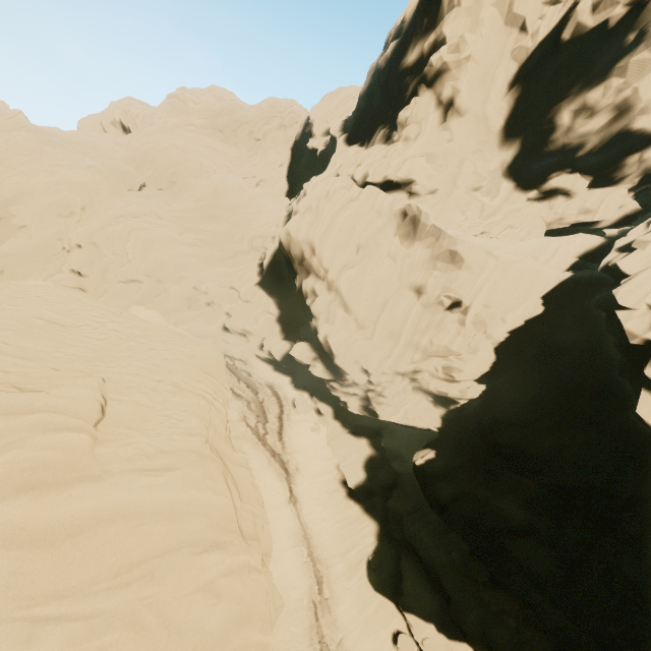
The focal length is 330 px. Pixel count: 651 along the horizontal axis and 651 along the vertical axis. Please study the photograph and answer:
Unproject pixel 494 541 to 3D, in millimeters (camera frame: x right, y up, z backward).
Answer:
(8707, -11113, -16734)

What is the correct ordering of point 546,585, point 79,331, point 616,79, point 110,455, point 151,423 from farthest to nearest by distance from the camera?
point 616,79
point 79,331
point 546,585
point 151,423
point 110,455

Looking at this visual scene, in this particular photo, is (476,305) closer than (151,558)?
No

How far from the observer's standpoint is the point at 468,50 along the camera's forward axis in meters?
20.1

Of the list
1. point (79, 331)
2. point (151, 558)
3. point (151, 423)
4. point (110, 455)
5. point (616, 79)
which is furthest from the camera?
point (616, 79)

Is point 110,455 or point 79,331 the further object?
point 79,331

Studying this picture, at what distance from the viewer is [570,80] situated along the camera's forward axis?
20844 mm

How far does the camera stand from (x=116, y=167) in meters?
37.0

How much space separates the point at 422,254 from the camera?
69.7 ft

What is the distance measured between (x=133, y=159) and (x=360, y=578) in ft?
166

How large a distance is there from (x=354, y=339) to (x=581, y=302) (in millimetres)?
13181

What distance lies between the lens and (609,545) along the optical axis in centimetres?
1288

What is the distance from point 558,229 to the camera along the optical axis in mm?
28359

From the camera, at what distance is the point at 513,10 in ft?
63.8

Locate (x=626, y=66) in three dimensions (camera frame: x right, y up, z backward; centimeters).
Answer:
(1845, 1589, -1998)

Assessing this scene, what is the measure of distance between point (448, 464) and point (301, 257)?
17.4m

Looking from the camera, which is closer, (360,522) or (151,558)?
(151,558)

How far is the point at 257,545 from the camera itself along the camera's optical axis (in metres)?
12.2

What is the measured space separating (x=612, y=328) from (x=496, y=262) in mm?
6189

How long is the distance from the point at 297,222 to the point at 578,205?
22.5 m

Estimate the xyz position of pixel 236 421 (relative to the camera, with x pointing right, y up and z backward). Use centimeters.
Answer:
(-675, -729, -2469)

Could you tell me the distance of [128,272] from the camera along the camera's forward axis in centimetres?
3216

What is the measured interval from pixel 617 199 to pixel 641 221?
9.82 metres
